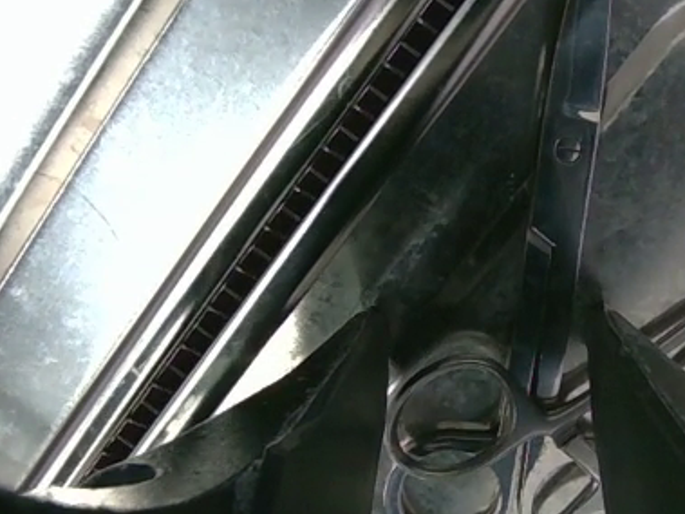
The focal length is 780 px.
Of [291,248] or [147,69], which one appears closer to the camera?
[291,248]

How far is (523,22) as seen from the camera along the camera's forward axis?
5.31 inches

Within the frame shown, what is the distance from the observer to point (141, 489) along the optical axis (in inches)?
2.86

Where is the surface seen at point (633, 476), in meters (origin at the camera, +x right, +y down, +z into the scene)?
(0.039, 0.030, 0.101)

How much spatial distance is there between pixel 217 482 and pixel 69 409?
0.330 ft

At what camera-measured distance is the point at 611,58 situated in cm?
13.3

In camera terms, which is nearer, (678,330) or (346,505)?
(346,505)

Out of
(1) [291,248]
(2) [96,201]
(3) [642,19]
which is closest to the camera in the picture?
(1) [291,248]

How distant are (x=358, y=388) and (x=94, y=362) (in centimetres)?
6.5

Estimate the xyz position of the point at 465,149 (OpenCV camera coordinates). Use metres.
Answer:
(0.023, -0.020, 0.144)

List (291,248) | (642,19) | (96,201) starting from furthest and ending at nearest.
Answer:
(96,201) > (642,19) > (291,248)

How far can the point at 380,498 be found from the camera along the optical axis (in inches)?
6.62

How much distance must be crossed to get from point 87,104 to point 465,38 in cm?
7.7

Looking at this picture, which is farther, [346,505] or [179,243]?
[179,243]

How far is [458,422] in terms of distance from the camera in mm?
160

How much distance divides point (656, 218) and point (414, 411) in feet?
0.205

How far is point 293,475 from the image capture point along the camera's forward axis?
8.6cm

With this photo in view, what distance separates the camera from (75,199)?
0.152 m

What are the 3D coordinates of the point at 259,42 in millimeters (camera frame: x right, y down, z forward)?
(-14, -37, 138)

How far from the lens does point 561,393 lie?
15.4 centimetres

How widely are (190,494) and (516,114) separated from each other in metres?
0.096

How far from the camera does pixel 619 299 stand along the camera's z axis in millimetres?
149
